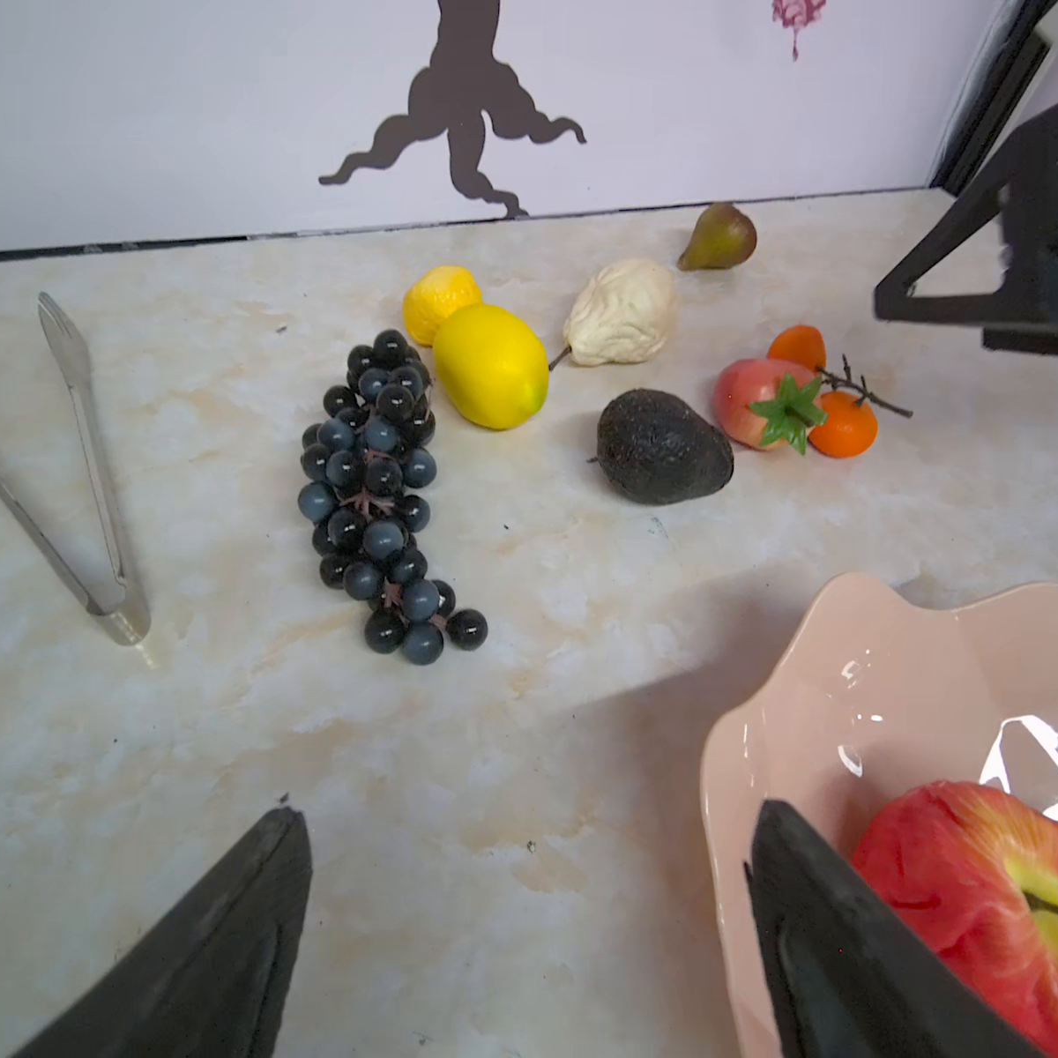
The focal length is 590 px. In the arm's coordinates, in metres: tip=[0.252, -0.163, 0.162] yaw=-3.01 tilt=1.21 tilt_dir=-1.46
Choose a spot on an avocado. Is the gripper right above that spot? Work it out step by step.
Avocado: at (663, 453)
Spot straight below the gripper: (489, 974)
Gap right in the image ≈ 0.083 m
Gap up in the image ≈ 0.201 m
Image right, in the arm's axes = (cos(yaw), sin(yaw)) = (cos(-3.01), sin(-3.01)) = (-0.991, -0.131)
Image up, in the arm's axes = (-sin(yaw), cos(yaw)) = (0.131, -0.991)
Move = gap right × image right + gap up × image up = 0.083 × (-0.991, -0.131) + 0.201 × (0.131, -0.991) = (-0.056, -0.210) m
Target = tip + move = (0.252, -0.163) + (-0.056, -0.210) = (0.196, -0.373) m
Length of the move = √((-0.056)² + (-0.210)²) = 0.217 m
Lined up (within 0.02 m)? 0.217 ≥ 0.02, so no
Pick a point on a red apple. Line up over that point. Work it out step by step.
Red apple: at (1003, 890)
Spot straight below the gripper: (489, 974)
Gap right in the image ≈ 0.147 m
Gap up in the image ≈ 0.011 m
Image right, in the arm's axes = (cos(yaw), sin(yaw)) = (cos(-3.01), sin(-3.01)) = (-0.991, -0.131)
Image up, in the arm's axes = (-sin(yaw), cos(yaw)) = (0.131, -0.991)
Move = gap right × image right + gap up × image up = 0.147 × (-0.991, -0.131) + 0.011 × (0.131, -0.991) = (-0.144, -0.030) m
Target = tip + move = (0.252, -0.163) + (-0.144, -0.030) = (0.108, -0.193) m
Length of the move = √((-0.144)² + (-0.030)²) = 0.147 m
Lined up already (within 0.02 m)? 0.147 ≥ 0.02, so no
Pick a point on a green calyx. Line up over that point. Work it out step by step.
Green calyx: at (792, 413)
Spot straight below the gripper: (489, 974)
Gap right in the image ≈ 0.171 m
Gap up in the image ≈ 0.249 m
Image right, in the arm's axes = (cos(yaw), sin(yaw)) = (cos(-3.01), sin(-3.01)) = (-0.991, -0.131)
Image up, in the arm's axes = (-sin(yaw), cos(yaw)) = (0.131, -0.991)
Move = gap right × image right + gap up × image up = 0.171 × (-0.991, -0.131) + 0.249 × (0.131, -0.991) = (-0.137, -0.269) m
Target = tip + move = (0.252, -0.163) + (-0.137, -0.269) = (0.115, -0.432) m
Length of the move = √((-0.137)² + (-0.269)²) = 0.302 m
Lined up already (within 0.02 m)? 0.302 ≥ 0.02, so no
